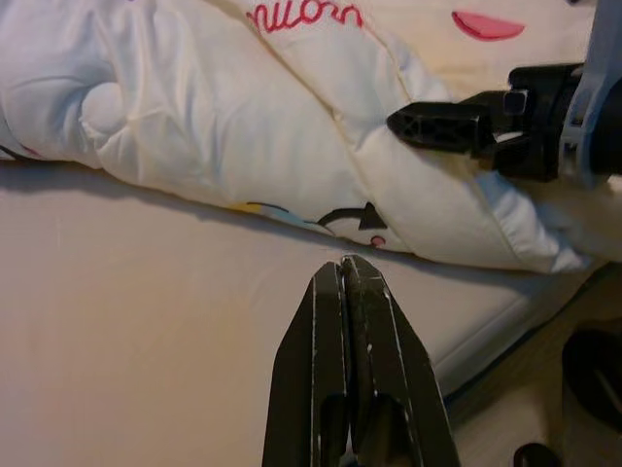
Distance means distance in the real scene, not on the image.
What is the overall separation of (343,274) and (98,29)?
0.272m

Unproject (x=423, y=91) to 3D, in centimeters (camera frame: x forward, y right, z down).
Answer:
(24.7, 6.9, -9.0)

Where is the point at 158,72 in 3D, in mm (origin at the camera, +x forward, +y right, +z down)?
(266, -105, -110)

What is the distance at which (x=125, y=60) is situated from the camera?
0.265 m

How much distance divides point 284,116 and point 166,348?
0.572 ft

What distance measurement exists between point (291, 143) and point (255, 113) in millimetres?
31

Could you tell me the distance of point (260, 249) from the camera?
1.002 feet

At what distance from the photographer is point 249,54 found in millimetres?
276

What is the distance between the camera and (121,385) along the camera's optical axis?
0.252 m

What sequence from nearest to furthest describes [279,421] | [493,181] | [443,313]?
[279,421]
[493,181]
[443,313]

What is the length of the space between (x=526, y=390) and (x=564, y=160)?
75.4 cm

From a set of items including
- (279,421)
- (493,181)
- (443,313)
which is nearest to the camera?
(279,421)

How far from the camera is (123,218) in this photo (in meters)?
0.316

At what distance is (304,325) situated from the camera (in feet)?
0.256

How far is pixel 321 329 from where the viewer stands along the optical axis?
0.249 ft

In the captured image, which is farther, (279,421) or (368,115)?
(368,115)

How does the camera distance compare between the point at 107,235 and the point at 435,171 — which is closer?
the point at 435,171

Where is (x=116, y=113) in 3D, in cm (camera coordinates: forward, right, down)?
(26.9, -13.5, -8.3)

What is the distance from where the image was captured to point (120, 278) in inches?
11.36

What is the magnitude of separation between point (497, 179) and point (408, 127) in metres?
0.062

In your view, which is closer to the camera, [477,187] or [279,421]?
[279,421]

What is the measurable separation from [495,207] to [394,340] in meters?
0.198

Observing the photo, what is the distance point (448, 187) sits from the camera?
0.245 m
